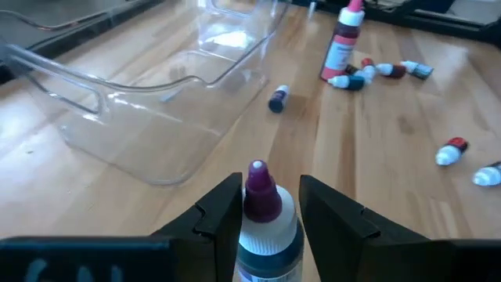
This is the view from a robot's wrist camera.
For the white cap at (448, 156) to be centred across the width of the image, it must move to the left.
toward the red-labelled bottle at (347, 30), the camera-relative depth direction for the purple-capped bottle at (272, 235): farther
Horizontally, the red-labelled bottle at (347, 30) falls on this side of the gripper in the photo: right
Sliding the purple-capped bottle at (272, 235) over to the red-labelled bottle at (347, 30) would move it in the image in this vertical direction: up.
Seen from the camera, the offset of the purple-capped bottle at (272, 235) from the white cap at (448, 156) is 18.9 cm to the left, 2.1 cm down and 15.7 cm back.
